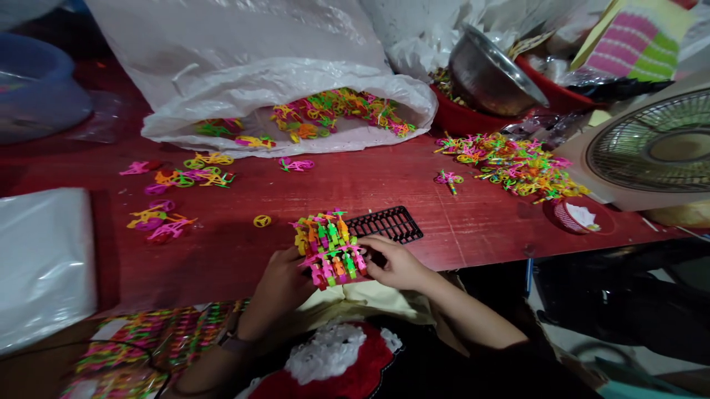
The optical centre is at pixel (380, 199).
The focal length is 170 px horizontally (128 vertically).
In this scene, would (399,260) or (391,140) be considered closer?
(399,260)

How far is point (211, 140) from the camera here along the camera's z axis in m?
0.374

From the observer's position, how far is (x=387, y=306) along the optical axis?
361 millimetres

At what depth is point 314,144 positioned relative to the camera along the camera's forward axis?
470 millimetres

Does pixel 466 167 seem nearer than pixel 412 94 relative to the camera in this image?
No

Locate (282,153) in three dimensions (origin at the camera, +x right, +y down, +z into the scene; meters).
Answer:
(-0.244, -0.150, 0.431)

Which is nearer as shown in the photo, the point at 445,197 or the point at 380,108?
the point at 445,197

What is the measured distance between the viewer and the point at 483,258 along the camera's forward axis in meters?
0.384

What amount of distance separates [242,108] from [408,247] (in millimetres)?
472

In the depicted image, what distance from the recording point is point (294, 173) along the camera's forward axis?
16.26 inches

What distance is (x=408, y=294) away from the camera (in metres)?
0.408

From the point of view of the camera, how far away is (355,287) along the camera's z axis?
16.56 inches

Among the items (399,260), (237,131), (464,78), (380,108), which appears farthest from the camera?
(380,108)

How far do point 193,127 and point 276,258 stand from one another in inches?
18.40

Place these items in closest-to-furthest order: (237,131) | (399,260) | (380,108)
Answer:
(399,260) → (237,131) → (380,108)

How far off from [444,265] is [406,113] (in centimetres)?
64.1

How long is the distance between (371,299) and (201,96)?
581mm

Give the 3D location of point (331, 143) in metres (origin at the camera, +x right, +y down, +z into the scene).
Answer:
(-0.137, -0.208, 0.487)

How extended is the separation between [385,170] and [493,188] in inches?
12.84

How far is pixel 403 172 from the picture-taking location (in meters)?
0.476

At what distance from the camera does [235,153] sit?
406 mm

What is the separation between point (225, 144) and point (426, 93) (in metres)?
0.515

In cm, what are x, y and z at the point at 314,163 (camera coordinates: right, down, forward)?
(-16.6, -12.0, 43.7)
